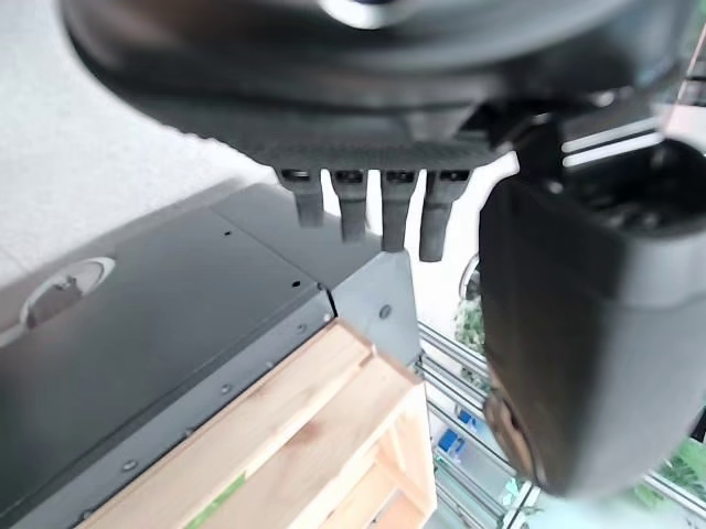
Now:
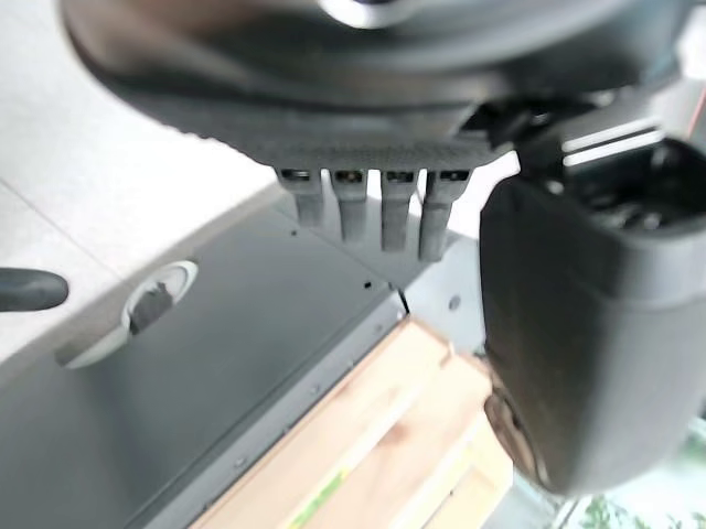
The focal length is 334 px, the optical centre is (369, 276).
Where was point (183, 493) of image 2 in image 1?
[56, 496]
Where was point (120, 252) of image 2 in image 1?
[30, 242]
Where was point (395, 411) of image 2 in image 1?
[309, 411]
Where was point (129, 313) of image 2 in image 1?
[29, 307]
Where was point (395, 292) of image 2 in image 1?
[323, 293]
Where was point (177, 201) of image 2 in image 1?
[103, 193]
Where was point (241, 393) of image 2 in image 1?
[140, 391]
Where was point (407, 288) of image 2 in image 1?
[336, 289]
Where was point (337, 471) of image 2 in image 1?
[238, 474]
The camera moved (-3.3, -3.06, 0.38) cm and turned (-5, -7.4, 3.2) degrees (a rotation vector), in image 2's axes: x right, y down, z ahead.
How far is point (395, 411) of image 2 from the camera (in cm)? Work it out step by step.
In image 1: (309, 411)
Lens distortion: small
With the camera's turn undone = (309, 411) rotated by (5, 7.4, -3.2) degrees = (360, 378)
Parallax in x = 360 − 395 = -35 px
Pixels from centre = 360 − 369 = -9 px
Depth = (focal length × move right − pixels from centre × move ahead) ÷ parallax = (334 × (-3.3) − (-9) × 0.38) ÷ (-35) = (-1102.2 − (-3.42)) ÷ (-35) = -1098.78 ÷ (-35) = 31.4 cm
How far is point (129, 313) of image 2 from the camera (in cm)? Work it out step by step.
In image 1: (29, 307)
Lens distortion: small
With the camera's turn undone = (29, 307) rotated by (5, 7.4, -3.2) degrees = (110, 292)
Parallax in y = 292 − 313 = -21 px
Pixels from centre = 292 − 276 = 16 px
Depth = (focal length × move down − pixels from centre × move ahead) ÷ parallax = (334 × (-3.06) − 16 × 0.38) ÷ (-21) = (-1022.04 − 6.08) ÷ (-21) = -1028.12 ÷ (-21) = 49.0 cm
